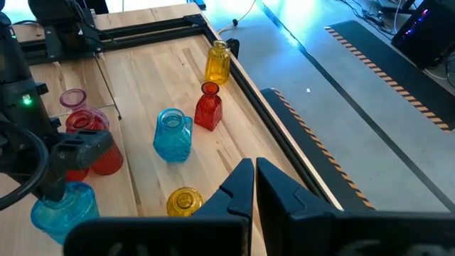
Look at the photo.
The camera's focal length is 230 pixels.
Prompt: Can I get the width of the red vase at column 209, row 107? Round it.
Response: 2 inches

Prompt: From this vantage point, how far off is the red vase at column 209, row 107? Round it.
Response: 19 inches

